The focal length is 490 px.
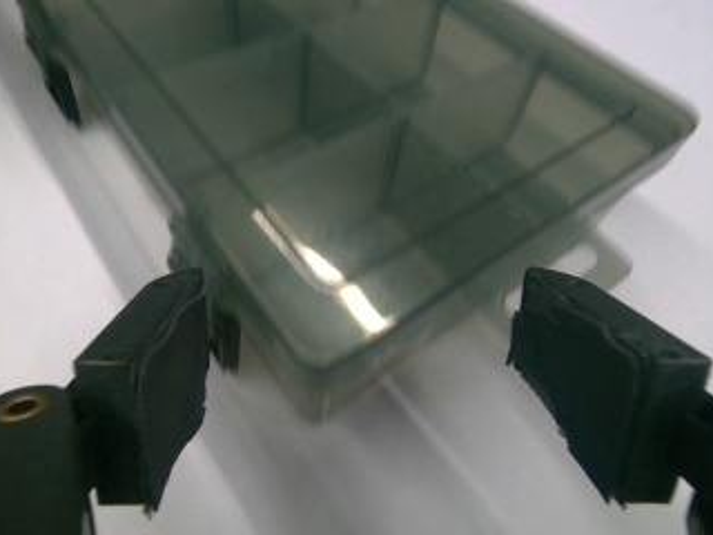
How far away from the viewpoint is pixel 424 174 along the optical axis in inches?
5.50

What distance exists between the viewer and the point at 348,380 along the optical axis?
10.4 cm

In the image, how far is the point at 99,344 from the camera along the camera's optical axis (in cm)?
6.6

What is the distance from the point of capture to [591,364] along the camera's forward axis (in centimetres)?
7.8

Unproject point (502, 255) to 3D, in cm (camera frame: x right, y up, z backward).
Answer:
(3.2, 0.3, -11.1)

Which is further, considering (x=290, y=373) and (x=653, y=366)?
(x=290, y=373)

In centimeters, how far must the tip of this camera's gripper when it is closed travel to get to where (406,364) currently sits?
3.7

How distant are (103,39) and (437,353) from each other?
0.137 metres

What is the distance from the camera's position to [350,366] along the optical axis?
0.308 ft

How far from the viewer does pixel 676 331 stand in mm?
157

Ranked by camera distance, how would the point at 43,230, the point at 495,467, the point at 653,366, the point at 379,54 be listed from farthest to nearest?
1. the point at 379,54
2. the point at 43,230
3. the point at 495,467
4. the point at 653,366

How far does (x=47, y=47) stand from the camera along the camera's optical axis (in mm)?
153

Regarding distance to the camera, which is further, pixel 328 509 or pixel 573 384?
pixel 328 509

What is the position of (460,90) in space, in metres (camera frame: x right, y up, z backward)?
(0.030, 0.052, -0.145)

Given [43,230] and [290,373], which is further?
[43,230]

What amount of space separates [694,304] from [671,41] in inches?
6.37

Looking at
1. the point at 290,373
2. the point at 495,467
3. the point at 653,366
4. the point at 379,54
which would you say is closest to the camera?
the point at 653,366

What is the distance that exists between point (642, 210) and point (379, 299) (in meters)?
0.135

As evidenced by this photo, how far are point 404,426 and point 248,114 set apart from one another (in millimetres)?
112

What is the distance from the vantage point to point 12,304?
0.136m

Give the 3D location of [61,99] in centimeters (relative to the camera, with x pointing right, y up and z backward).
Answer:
(-10.5, 6.0, -16.4)

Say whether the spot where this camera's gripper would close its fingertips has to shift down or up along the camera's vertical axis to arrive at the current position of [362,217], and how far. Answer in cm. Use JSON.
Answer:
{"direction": "up", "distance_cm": 2.5}

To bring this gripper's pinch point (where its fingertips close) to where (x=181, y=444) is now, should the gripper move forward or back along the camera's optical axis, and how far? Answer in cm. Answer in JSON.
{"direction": "back", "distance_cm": 3.5}

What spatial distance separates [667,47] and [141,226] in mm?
261

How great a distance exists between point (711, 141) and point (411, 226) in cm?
14.5

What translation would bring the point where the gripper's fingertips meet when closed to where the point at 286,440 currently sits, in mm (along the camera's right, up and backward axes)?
(-18, -36, -12)

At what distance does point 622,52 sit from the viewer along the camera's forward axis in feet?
0.799
